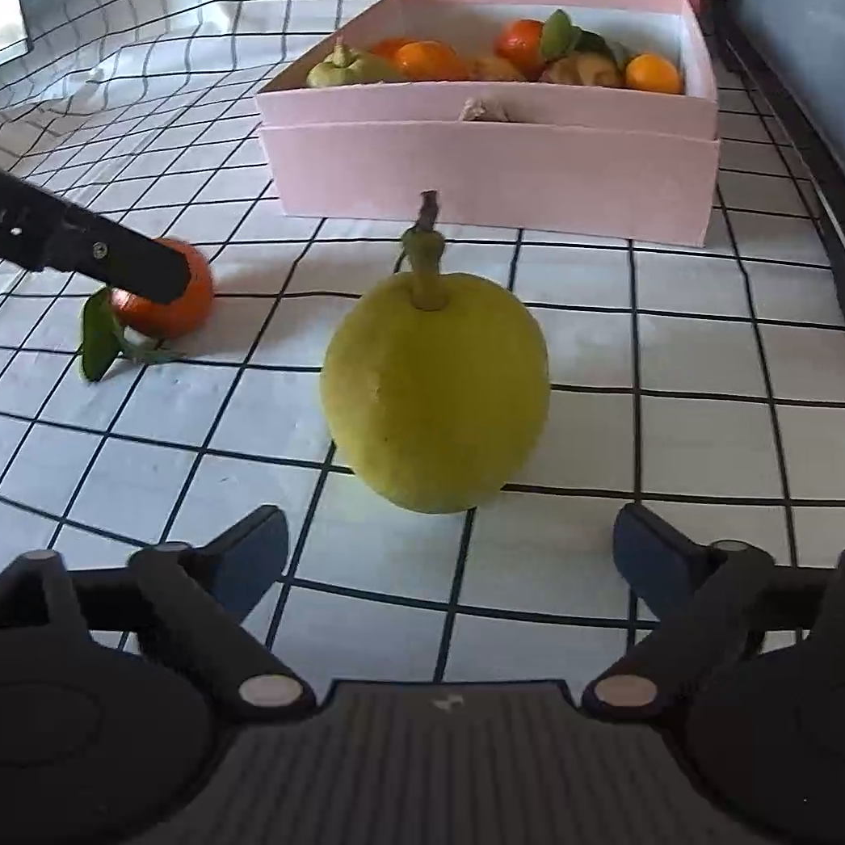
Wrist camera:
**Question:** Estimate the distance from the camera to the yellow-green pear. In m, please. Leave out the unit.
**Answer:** 0.132

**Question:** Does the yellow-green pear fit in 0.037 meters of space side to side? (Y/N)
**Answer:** N

